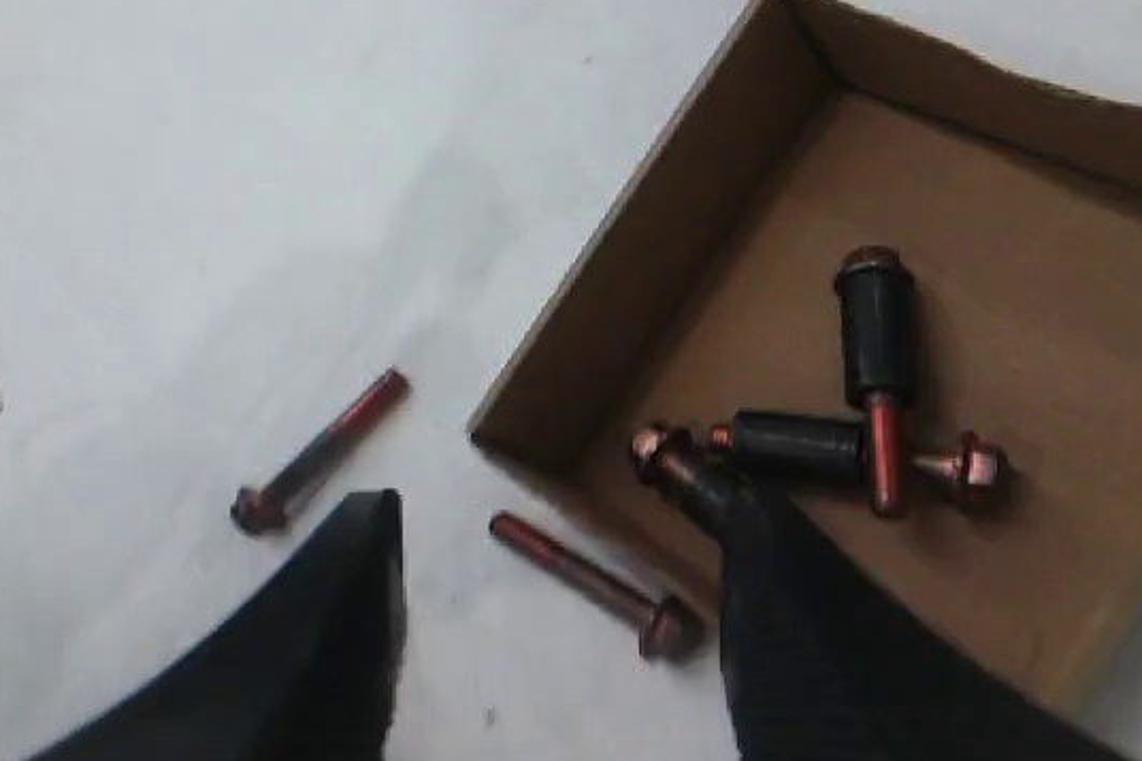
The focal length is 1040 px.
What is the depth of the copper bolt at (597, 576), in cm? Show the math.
Real size ≈ 5.9 cm
Endpoints: (530, 523), (691, 652)
Size in the image = √((691 - 530)² + (652 - 523)²) = 206 px
Distance from the camera = focal length × real size / size in the image = 1040 × 5.9 / 206 = 29.8 cm
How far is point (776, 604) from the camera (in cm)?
9.1
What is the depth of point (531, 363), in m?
0.286
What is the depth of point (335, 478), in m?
0.350
